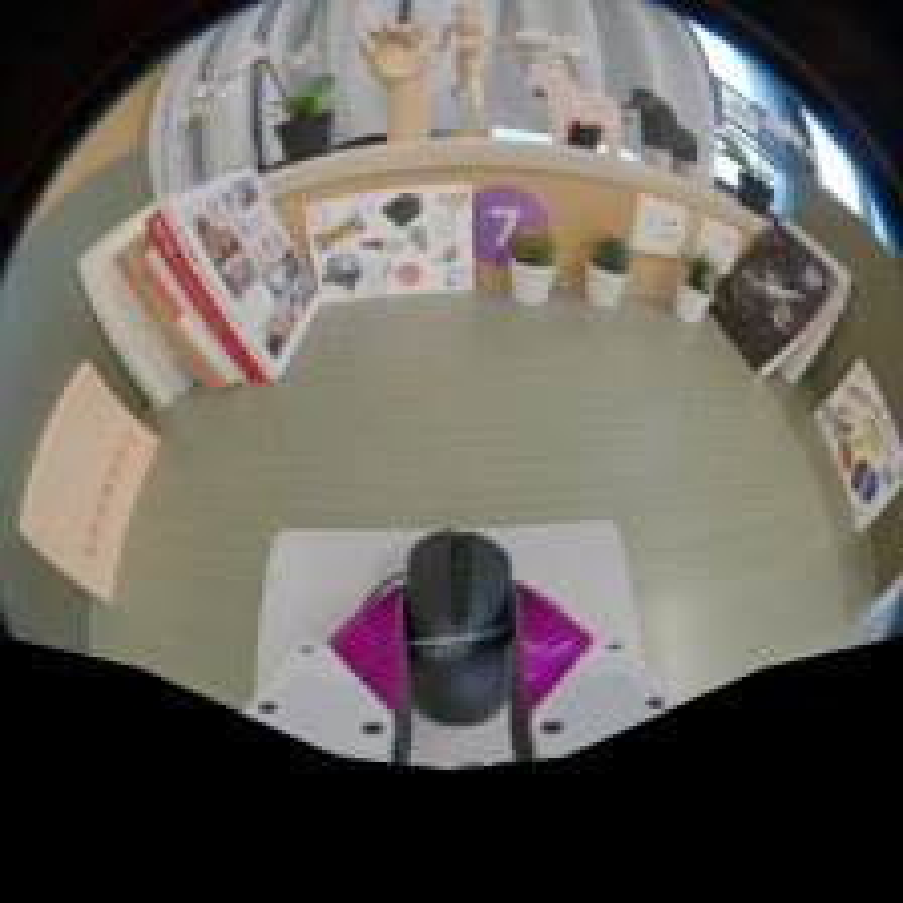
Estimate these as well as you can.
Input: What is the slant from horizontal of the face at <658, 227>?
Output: 87°.
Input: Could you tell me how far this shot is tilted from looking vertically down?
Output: 36°.
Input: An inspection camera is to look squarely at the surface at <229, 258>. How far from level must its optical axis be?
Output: 13°.
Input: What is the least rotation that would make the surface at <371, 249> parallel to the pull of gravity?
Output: 10°.
